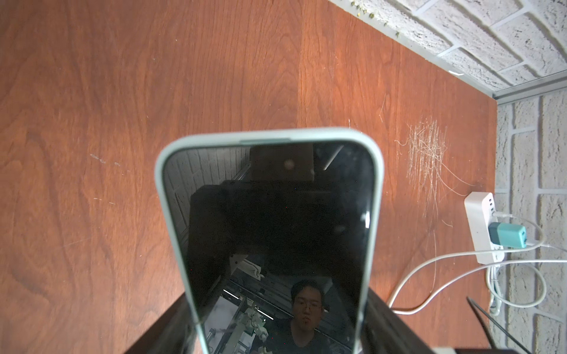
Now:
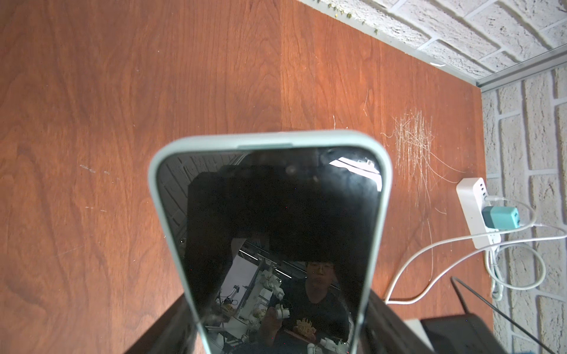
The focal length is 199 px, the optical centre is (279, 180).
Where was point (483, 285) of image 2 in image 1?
[482, 299]
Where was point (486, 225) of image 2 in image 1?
[492, 241]
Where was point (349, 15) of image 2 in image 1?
[372, 15]
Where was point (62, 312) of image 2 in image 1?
[66, 304]
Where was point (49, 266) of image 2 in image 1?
[55, 256]
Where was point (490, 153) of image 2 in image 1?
[500, 167]
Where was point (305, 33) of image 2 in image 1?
[326, 31]
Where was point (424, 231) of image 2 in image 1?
[429, 242]
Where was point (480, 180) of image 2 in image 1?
[489, 195]
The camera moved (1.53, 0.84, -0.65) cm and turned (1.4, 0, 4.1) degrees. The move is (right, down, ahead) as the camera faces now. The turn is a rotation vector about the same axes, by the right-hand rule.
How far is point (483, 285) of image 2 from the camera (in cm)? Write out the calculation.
In image 1: (482, 299)
Lens distortion: small, but non-square pixels can throw off triangulation
Estimated depth ≈ 47.8 cm
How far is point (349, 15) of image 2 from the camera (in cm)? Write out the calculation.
In image 1: (372, 15)
Lens distortion: small, but non-square pixels can throw off triangulation
Estimated depth ≈ 36.2 cm
